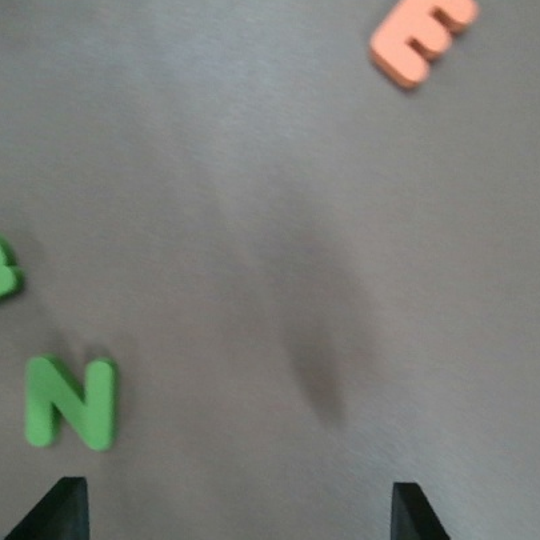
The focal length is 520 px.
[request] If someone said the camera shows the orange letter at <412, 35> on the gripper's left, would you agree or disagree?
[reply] Disagree
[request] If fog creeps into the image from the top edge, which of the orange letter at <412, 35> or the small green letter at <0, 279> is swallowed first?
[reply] The orange letter
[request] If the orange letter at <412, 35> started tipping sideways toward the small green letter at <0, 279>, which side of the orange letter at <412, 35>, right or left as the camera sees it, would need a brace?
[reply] Left
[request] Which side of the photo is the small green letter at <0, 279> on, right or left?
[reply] Left
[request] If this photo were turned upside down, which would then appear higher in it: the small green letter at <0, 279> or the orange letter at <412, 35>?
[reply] The small green letter
